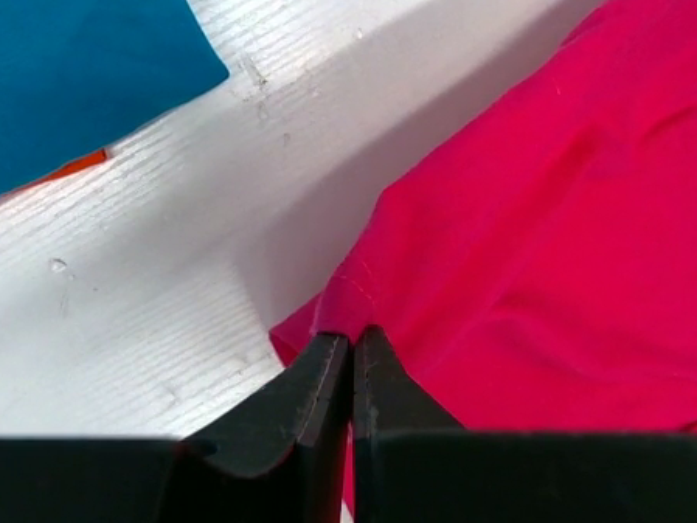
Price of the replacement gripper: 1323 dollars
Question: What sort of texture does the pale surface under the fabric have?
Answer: Fine wood-grain lines

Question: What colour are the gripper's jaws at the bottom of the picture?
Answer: Black

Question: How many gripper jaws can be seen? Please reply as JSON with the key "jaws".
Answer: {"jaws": 2}

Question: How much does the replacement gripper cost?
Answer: 1323 dollars

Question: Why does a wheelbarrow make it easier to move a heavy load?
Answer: It works as a lever, with the wheel supporting part of the load's weight.

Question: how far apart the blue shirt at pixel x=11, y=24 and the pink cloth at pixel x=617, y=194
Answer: 22.9 cm

